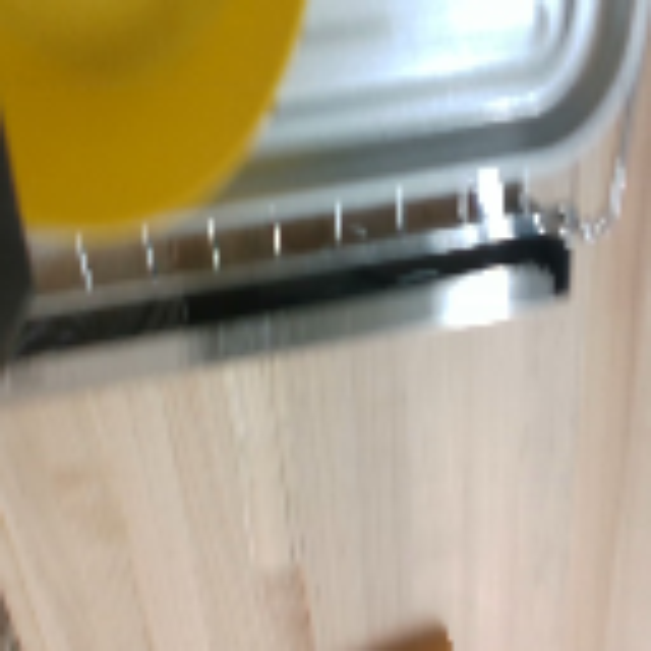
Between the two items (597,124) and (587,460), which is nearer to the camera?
(597,124)

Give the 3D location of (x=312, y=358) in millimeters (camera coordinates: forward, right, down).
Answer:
(312, -7, 13)

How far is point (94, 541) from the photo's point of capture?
33.9 centimetres

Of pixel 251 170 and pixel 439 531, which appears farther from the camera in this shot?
pixel 439 531

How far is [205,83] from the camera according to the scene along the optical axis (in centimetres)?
17.1

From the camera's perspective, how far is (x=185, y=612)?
14.49 inches

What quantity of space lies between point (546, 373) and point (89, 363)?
0.741 feet

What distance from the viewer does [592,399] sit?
1.103 ft

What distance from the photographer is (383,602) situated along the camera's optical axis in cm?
38.7

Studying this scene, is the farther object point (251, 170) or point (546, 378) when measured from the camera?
point (546, 378)

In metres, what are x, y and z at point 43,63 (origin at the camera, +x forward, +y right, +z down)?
(0.180, -0.080, -0.055)

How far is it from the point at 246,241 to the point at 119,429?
10.4 centimetres

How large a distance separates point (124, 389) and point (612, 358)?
0.247 meters

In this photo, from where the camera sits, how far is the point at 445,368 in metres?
0.322

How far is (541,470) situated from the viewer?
354 mm

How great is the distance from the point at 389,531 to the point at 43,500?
18.6 cm

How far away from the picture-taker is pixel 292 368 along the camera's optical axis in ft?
1.029

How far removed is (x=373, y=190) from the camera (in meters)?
0.207

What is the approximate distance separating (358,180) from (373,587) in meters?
0.234

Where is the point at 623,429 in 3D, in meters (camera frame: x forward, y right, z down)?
(0.347, 0.162, 0.043)

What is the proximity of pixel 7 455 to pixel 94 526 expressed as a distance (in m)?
0.052
